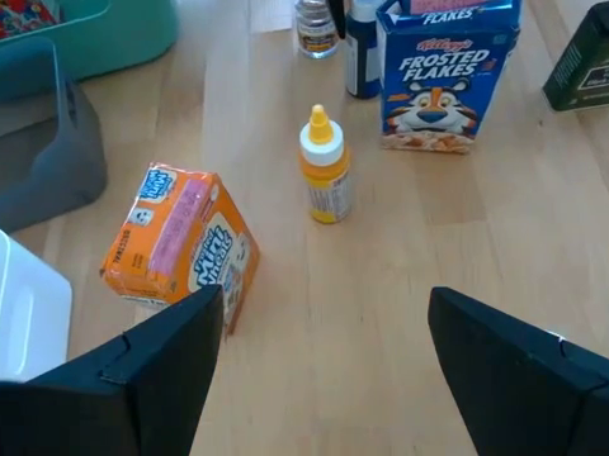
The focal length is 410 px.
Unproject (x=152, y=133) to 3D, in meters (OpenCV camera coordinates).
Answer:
(-0.149, -0.093, 0.397)

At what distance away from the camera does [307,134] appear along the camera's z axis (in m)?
0.256

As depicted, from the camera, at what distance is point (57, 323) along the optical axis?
0.304m

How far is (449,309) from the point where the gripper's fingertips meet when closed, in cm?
3.2

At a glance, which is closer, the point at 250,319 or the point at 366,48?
the point at 250,319

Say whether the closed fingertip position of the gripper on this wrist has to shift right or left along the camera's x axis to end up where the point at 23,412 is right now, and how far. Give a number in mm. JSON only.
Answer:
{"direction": "left", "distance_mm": 32}

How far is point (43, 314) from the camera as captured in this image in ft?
0.943

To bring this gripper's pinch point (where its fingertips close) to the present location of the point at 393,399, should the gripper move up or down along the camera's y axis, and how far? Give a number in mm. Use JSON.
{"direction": "down", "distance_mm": 95}

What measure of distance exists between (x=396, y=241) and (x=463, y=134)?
10.0 centimetres

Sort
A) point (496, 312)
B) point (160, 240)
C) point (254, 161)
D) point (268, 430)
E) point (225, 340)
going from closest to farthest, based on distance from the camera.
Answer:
point (496, 312), point (160, 240), point (268, 430), point (225, 340), point (254, 161)

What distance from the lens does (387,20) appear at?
10.27 inches

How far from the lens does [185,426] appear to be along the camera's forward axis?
81 mm

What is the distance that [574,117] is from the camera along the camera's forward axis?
0.357m

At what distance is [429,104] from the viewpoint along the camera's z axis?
30.6 centimetres

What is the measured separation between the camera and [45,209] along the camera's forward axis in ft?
1.155

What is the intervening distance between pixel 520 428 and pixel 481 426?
13 mm

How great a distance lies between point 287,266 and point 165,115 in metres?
0.206

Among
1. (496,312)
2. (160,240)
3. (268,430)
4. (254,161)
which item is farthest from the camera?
(254,161)

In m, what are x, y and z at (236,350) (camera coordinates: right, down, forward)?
(-0.051, 0.090, 0.301)

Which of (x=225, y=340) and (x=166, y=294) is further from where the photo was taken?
(x=225, y=340)

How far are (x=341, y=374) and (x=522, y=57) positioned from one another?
13.03 inches

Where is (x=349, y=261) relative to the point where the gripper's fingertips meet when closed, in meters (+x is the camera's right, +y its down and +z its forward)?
(0.029, 0.006, 0.212)

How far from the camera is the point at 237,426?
279 millimetres

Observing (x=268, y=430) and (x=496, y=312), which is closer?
(x=496, y=312)

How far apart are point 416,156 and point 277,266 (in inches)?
5.99

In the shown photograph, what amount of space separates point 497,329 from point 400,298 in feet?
0.760

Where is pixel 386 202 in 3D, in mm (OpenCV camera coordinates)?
(66, -21, 340)
